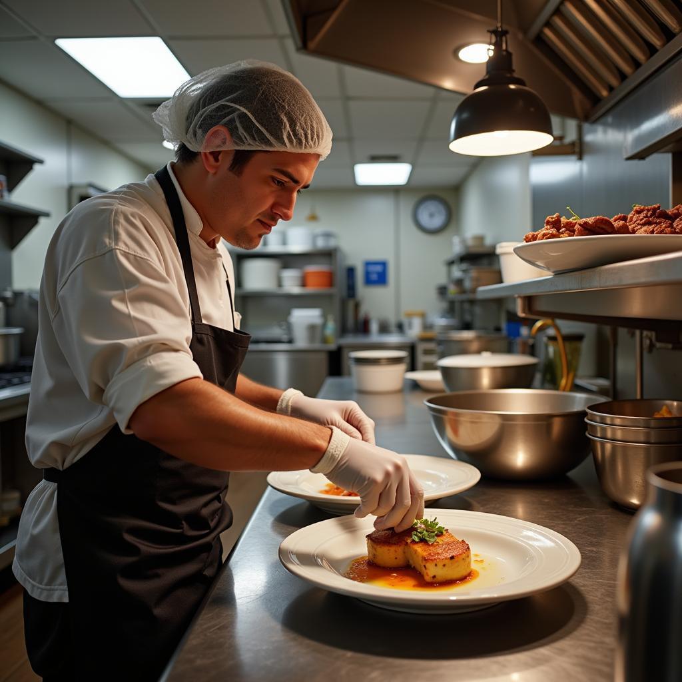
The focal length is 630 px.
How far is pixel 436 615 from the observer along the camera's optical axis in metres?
0.86

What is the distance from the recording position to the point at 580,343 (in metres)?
2.75

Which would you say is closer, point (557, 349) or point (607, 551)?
point (607, 551)

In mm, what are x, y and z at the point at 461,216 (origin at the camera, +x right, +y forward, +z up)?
(1475, 7680, 1532)

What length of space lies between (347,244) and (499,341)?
16.2 ft

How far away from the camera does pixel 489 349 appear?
311cm

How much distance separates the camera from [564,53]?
1.95 meters

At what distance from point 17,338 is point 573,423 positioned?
3.70 meters

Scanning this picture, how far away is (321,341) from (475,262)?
181 centimetres

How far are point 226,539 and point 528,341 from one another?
5.93 feet

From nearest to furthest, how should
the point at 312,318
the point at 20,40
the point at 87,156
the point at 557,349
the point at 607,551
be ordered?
1. the point at 607,551
2. the point at 557,349
3. the point at 20,40
4. the point at 87,156
5. the point at 312,318

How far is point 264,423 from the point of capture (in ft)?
3.30

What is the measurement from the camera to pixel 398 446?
1.95 m

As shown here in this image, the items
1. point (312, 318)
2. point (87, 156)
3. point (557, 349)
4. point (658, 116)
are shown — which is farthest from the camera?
point (312, 318)

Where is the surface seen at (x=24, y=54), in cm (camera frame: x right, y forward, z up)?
(-200, 395, 181)

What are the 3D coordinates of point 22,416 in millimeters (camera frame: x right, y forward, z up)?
(-1846, 3633, -439)

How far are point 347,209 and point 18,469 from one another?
5.15 meters

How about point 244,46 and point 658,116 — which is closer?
point 658,116

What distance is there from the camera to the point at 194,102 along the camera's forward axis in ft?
4.50

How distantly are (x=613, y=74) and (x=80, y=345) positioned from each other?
5.43 ft

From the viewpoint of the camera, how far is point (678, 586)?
0.47 meters

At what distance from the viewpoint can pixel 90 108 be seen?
4.92 meters

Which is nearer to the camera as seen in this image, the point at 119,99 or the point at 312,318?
the point at 119,99
